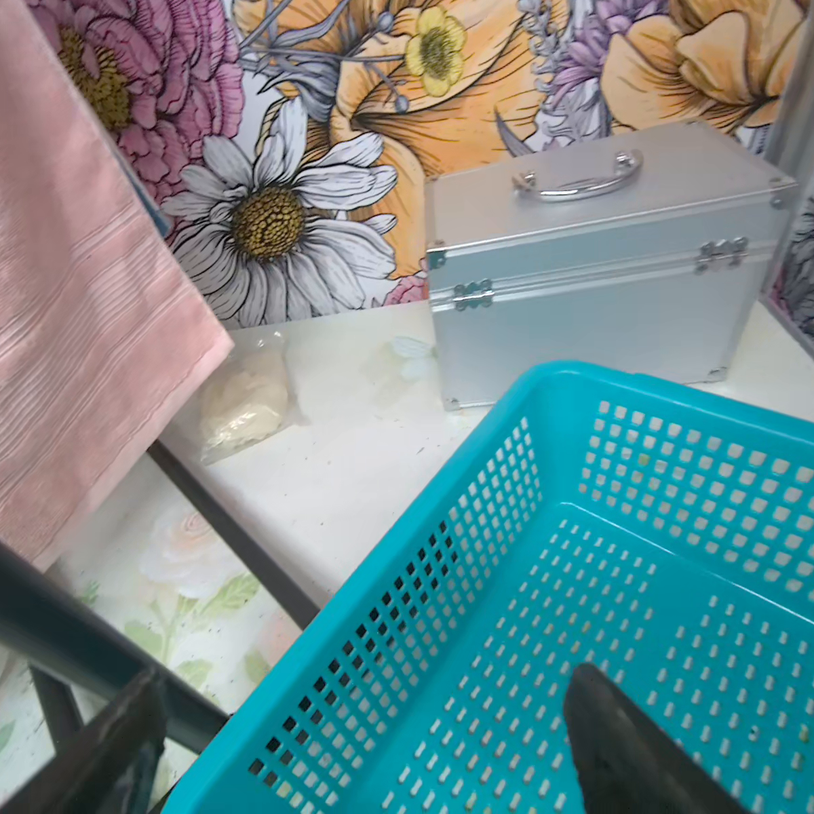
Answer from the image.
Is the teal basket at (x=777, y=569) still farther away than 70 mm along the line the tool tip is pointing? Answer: yep
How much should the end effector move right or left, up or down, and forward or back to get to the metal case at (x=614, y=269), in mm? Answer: 195 mm right, 29 mm up, 314 mm forward
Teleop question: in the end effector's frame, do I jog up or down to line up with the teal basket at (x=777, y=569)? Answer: down
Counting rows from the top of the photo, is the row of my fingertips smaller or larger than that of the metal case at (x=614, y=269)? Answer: larger
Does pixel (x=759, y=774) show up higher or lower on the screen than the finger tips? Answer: lower
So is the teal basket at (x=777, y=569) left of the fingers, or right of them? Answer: right
